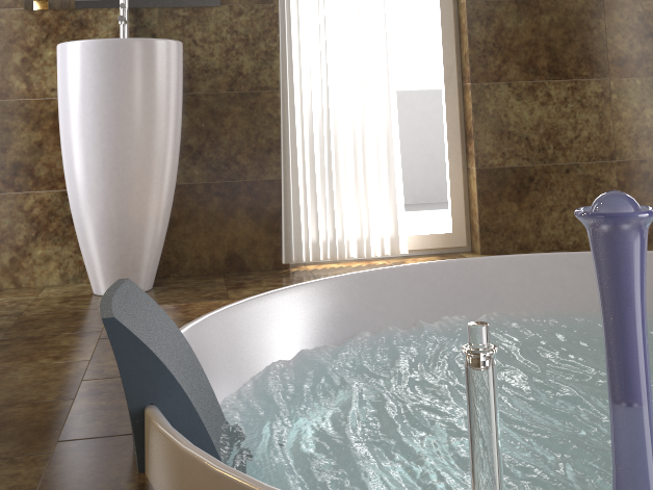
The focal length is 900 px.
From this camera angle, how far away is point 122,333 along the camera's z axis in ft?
4.36

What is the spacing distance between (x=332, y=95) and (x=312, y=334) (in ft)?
5.58

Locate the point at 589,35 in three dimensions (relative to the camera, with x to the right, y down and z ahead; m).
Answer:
(1.15, -0.89, 3.83)

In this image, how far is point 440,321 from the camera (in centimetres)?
235

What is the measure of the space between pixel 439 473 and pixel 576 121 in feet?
9.07

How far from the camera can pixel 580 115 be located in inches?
152

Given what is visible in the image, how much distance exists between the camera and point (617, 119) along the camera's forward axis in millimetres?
3901

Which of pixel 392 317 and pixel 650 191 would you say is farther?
pixel 650 191

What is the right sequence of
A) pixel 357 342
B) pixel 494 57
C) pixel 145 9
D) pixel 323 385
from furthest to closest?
pixel 494 57 → pixel 145 9 → pixel 357 342 → pixel 323 385

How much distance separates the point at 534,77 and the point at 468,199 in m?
0.60

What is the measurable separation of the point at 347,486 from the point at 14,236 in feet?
8.34

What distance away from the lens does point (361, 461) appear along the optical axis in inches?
56.9

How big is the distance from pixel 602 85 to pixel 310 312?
2.25 metres

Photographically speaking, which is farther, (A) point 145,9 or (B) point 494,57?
(B) point 494,57

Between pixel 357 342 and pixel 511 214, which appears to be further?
pixel 511 214

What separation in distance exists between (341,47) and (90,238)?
123cm

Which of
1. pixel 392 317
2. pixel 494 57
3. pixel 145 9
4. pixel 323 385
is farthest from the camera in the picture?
pixel 494 57

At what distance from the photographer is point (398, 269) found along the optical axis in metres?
2.39

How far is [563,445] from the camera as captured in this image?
149 cm

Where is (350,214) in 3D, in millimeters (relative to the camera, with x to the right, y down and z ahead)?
(100, -123, 3768)

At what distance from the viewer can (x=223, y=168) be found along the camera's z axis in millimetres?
3667

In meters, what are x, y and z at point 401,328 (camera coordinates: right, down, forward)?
(0.18, 0.19, 2.31)

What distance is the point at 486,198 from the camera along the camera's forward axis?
12.6 feet
